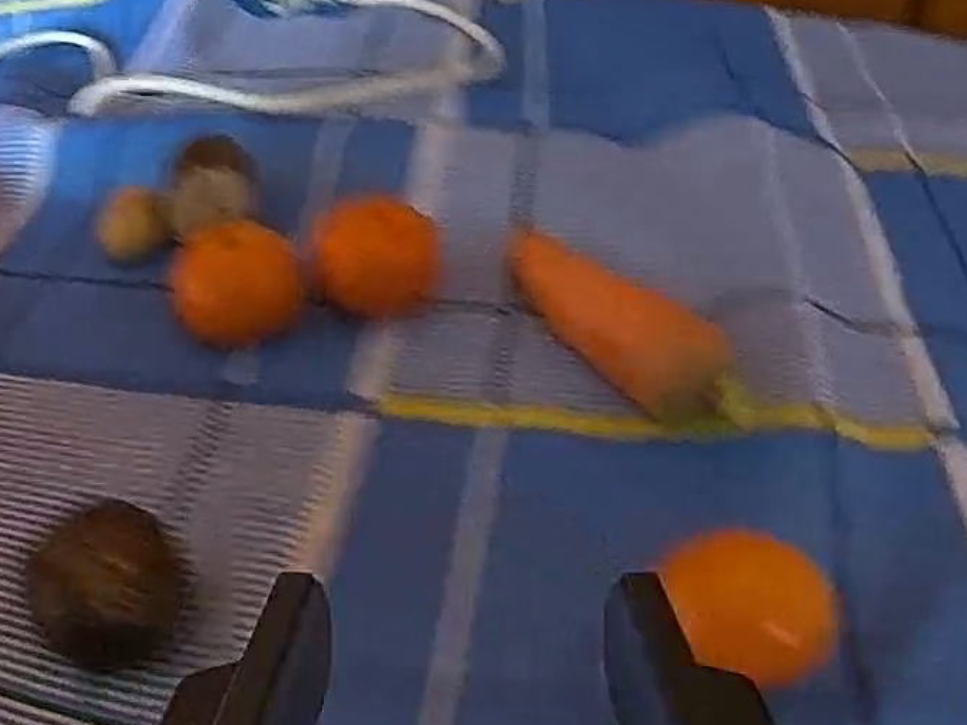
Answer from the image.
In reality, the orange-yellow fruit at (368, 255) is 39 millimeters wide.
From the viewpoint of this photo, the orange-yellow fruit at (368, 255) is 262 millimeters away.
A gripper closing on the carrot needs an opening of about 27 millimeters.
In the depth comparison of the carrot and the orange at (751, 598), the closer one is the orange.
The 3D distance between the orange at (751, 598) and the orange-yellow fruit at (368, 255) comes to 151 millimeters.
